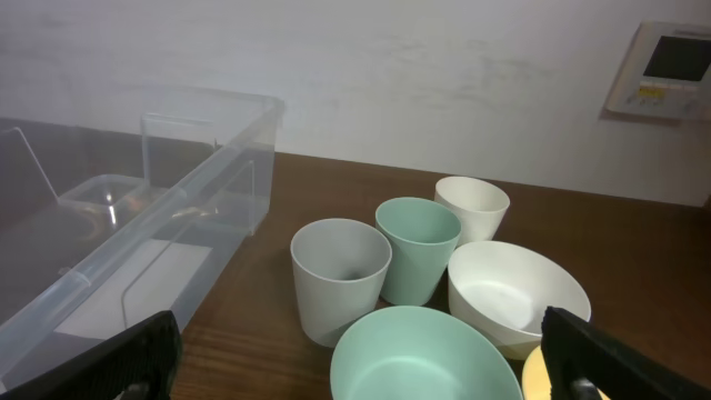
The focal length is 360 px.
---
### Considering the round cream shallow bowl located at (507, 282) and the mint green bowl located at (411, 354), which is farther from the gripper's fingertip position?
the round cream shallow bowl

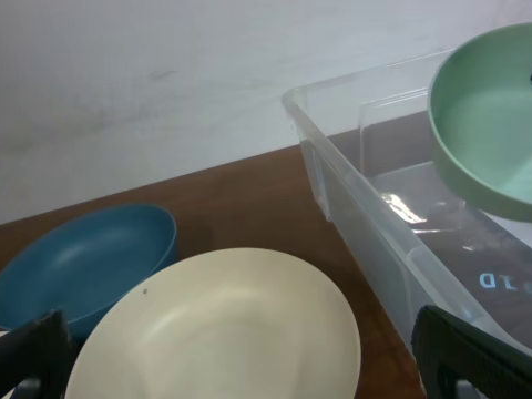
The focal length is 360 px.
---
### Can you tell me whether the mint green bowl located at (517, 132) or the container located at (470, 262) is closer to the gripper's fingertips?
the mint green bowl

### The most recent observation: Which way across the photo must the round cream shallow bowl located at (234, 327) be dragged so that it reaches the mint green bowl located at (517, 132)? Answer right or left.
right

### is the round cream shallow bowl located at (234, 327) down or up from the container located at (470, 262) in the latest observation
down

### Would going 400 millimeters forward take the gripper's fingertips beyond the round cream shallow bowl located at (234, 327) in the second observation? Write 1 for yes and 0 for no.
1

